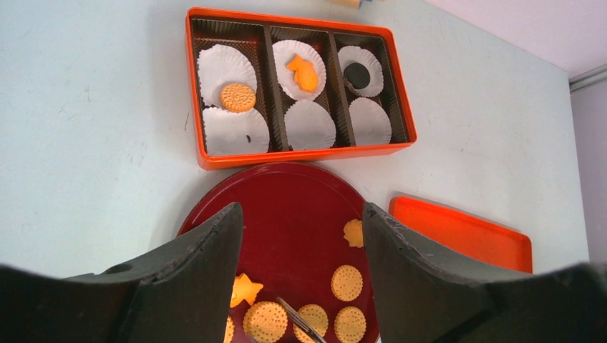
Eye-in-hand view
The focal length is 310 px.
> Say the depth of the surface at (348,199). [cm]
Its depth is about 46.5cm.
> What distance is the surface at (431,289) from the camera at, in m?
Approximately 0.067m.
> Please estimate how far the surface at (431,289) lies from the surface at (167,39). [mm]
Just about 464mm.
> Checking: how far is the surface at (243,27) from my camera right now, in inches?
That's 16.9in.
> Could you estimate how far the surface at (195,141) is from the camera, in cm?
40.6cm from the camera.
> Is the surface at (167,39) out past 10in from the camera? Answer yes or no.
yes
